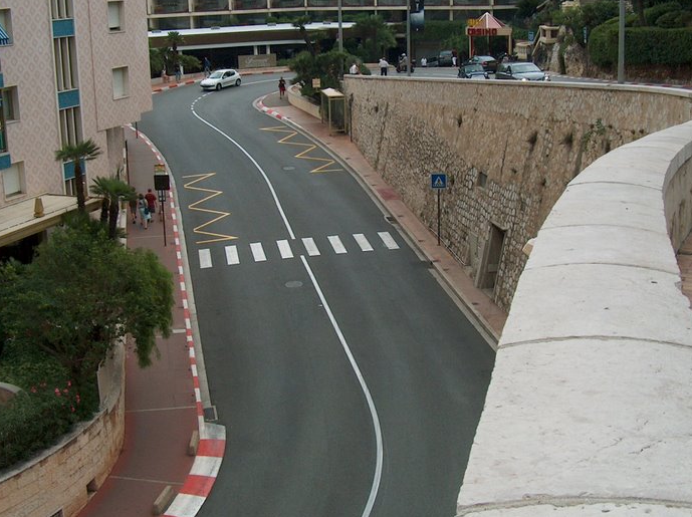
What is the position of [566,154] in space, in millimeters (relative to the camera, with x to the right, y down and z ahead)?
(6134, -2899, 27862)

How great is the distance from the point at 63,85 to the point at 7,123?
4.04 m

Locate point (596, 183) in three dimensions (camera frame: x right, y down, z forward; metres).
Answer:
(2.29, -0.69, 9.20)

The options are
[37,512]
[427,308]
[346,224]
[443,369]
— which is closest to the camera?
[37,512]

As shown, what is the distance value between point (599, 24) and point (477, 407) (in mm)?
47727

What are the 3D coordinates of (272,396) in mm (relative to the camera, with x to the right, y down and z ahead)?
(-1989, 3731, 27672)

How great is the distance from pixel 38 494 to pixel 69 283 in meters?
4.92

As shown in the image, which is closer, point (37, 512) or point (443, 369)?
point (37, 512)

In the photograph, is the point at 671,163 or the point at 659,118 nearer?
the point at 671,163

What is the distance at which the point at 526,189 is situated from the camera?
102 feet

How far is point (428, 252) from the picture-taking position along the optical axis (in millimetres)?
39609

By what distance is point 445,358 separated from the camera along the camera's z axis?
96.7ft

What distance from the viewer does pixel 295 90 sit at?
71236 millimetres

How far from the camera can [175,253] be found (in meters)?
39.2

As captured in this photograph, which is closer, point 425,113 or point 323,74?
point 425,113

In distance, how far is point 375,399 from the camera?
27.0 m

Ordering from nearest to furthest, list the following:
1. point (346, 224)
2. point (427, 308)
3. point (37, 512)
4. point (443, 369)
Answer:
point (37, 512)
point (443, 369)
point (427, 308)
point (346, 224)

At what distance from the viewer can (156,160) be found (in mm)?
53444

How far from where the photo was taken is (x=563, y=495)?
11.5 ft

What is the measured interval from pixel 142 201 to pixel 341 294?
1158 centimetres

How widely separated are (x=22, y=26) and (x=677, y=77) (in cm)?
3754

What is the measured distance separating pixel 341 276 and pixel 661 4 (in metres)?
35.1

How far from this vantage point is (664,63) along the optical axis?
186ft
